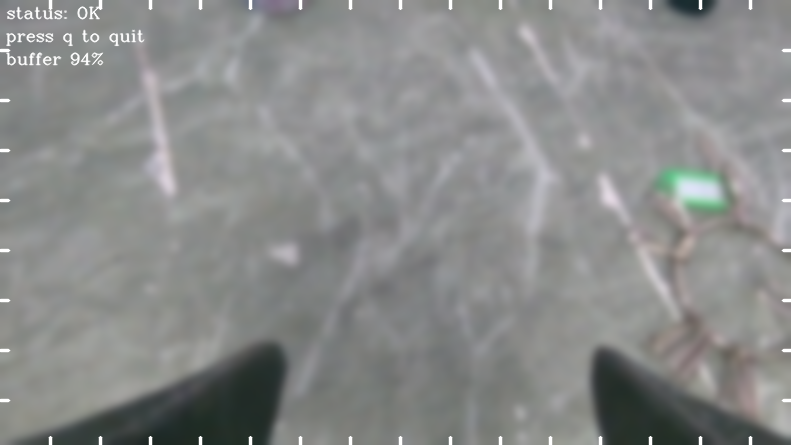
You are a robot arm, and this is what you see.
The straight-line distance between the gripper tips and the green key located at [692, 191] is 23.3 cm.
